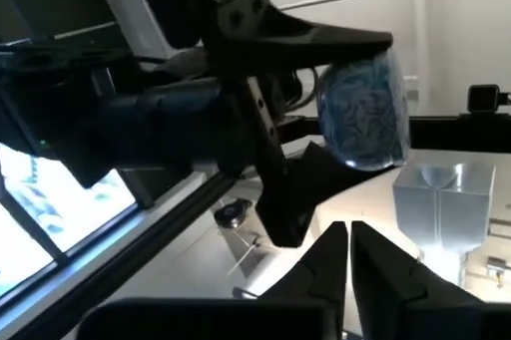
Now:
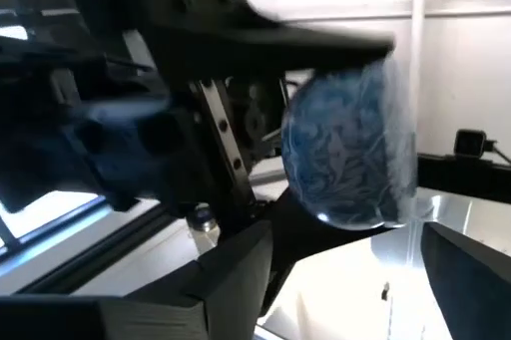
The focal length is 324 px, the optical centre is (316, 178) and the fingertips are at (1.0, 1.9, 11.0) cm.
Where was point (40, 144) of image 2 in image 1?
[103, 129]
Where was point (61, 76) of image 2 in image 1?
[100, 74]
